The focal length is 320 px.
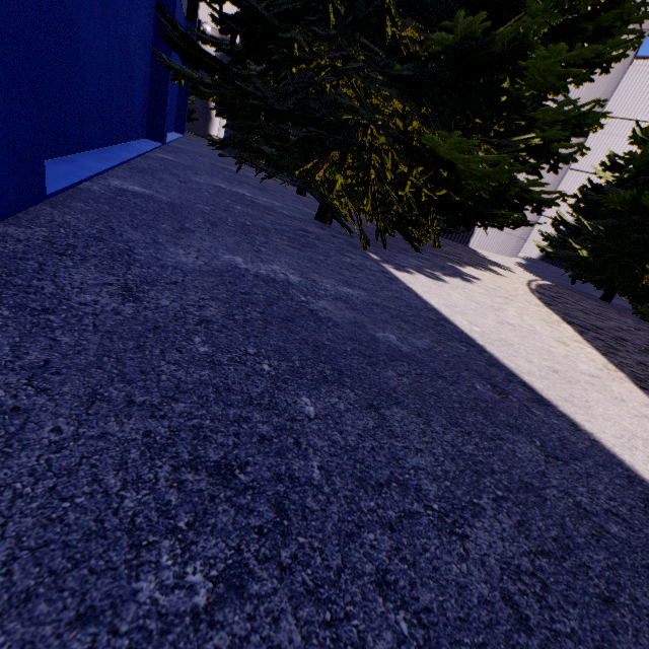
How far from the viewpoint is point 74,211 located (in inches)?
115

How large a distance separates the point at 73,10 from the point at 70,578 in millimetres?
6219

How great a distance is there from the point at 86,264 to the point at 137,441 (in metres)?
1.58

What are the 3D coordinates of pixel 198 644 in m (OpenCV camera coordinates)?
(-0.30, 0.75, 0.76)

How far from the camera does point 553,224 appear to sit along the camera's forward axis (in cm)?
1677

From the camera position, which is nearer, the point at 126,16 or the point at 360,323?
the point at 360,323

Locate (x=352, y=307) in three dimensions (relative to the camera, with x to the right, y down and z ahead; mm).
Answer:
(259, -155, 3010)

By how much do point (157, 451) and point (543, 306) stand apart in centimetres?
720

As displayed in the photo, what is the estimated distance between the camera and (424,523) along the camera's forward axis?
123 cm

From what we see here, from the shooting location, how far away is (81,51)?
4.52 m

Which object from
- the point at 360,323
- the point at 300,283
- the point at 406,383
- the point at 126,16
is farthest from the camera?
the point at 126,16

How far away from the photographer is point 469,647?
36.4 inches

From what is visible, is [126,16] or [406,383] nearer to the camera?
[406,383]

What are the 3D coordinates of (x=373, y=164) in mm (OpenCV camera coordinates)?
(731, -2374, 4824)

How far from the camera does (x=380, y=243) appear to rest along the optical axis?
6.85 meters

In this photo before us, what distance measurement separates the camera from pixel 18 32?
219 centimetres

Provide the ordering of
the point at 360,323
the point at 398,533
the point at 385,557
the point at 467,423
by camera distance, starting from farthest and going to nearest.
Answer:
1. the point at 360,323
2. the point at 467,423
3. the point at 398,533
4. the point at 385,557

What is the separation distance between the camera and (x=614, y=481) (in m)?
1.88

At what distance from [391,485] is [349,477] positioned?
189mm

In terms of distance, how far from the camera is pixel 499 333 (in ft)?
12.5

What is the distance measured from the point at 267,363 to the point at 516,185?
7259 mm

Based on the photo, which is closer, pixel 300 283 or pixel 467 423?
pixel 467 423

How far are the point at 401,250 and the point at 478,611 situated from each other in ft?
21.2
